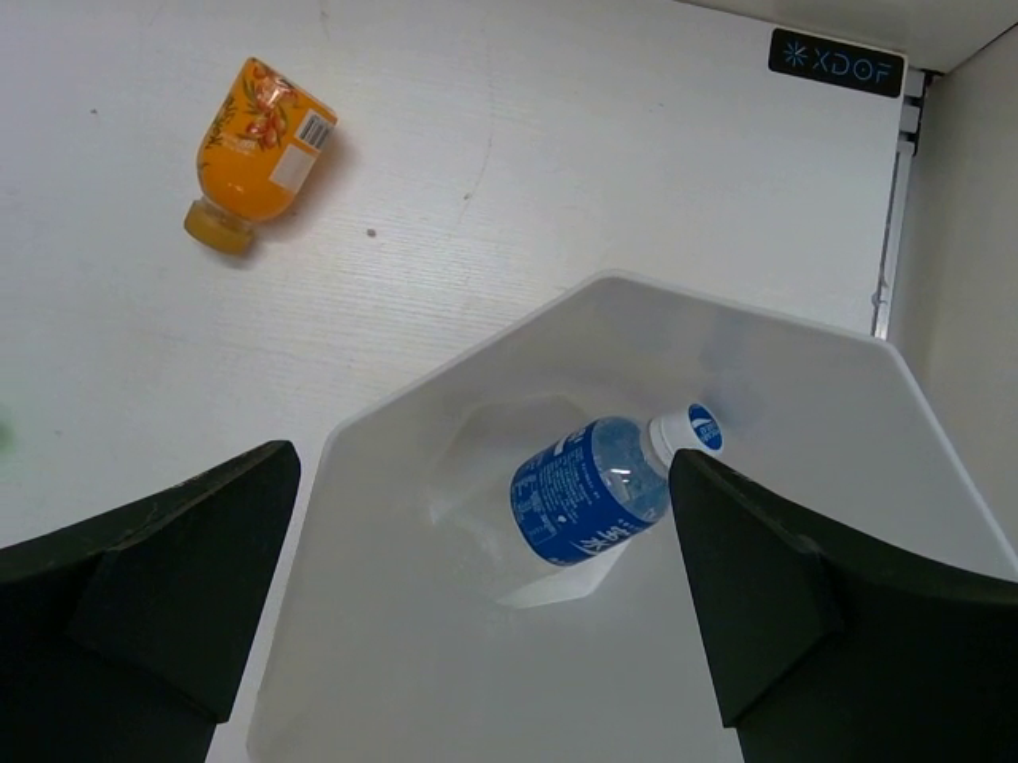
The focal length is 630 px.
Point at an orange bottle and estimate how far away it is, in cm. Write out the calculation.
Position in the image: (266, 134)
Endpoints: (207, 243), (295, 84)
Apparent span = √((295 − 207)² + (243 − 84)²) = 182 px
Real span ≈ 11.8 cm
Depth = focal length × real span ÷ apparent span = 630 × 11.8 ÷ 182 = 40.8 cm
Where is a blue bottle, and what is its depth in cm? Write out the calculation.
Position in the image: (592, 491)
Endpoints: (589, 425), (646, 526)
Apparent span = √((646 − 589)² + (526 − 425)²) = 116 px
Real span ≈ 5.8 cm
Depth = focal length × real span ÷ apparent span = 630 × 5.8 ÷ 116 = 31.5 cm
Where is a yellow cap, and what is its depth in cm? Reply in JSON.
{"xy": [217, 229], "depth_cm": 41.0}
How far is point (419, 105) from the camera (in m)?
0.46
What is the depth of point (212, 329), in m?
0.44
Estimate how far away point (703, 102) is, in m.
0.48
